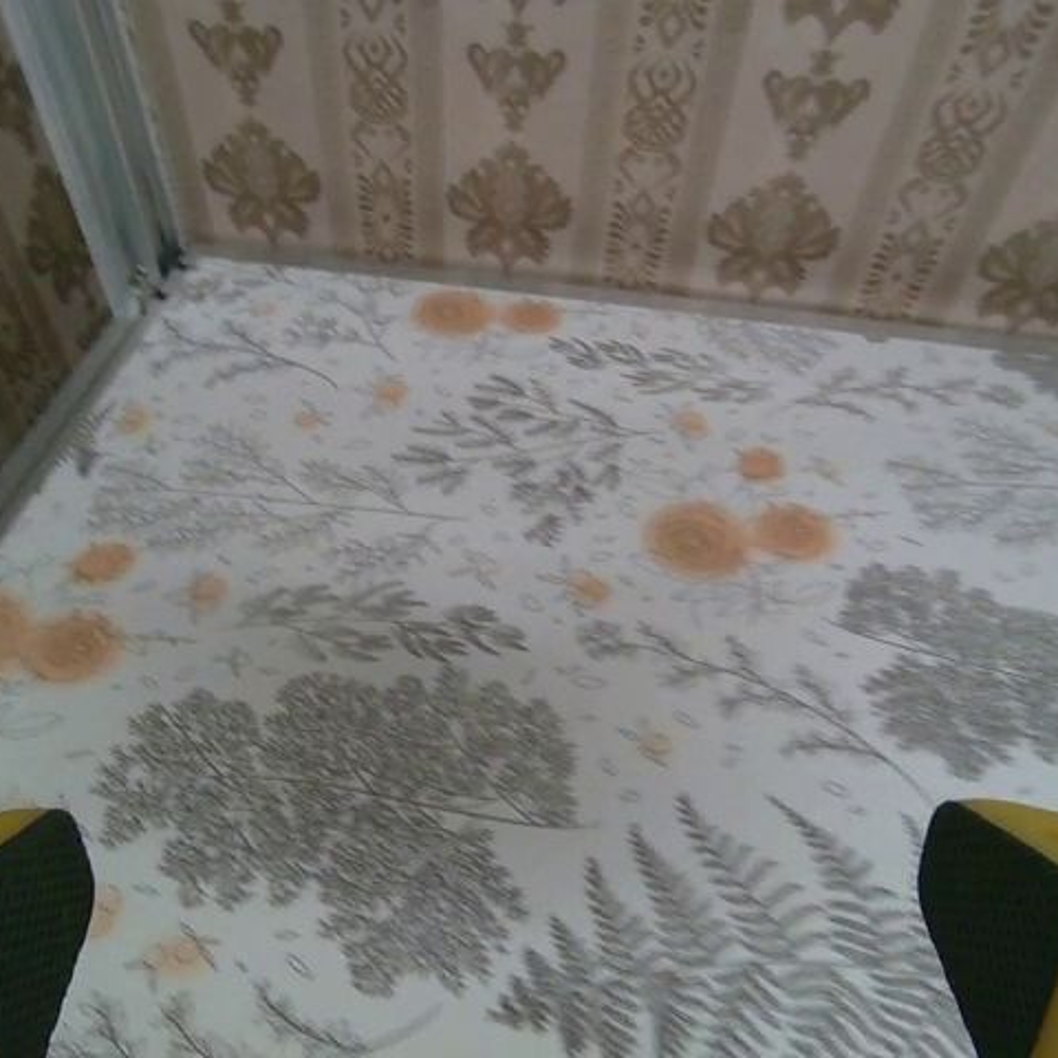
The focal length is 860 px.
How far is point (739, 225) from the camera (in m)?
0.450
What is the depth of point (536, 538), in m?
0.349
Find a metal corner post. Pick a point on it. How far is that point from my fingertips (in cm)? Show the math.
Where the fingertips would meet: pixel (502, 844), depth ≈ 9.4 cm
Metal corner post: pixel (104, 133), depth ≈ 43.3 cm
Forward = object depth − fingertip depth = 43.3 − 9.4 = 33.9 cm
Right of the fingertips ≈ -19.6 cm
Down from the fingertips ≈ -23.6 cm
Straight-line distance = √(forward² + right² + down²) = √(33.9² + (-19.6)² + (-23.6)²) = 45.7 cm
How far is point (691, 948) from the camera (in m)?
0.250
